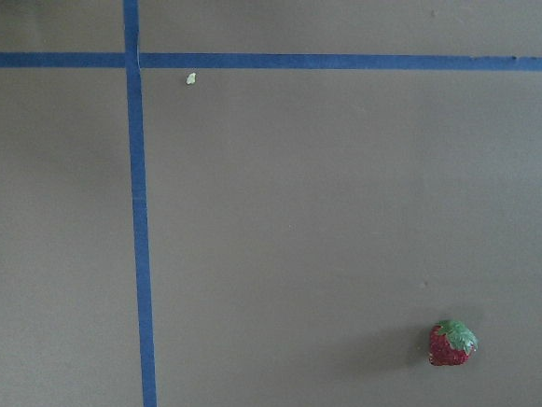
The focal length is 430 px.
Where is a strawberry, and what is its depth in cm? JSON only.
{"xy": [453, 343], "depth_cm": 30.2}
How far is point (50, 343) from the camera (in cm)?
31.1
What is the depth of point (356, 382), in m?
0.330
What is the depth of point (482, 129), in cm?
31.0
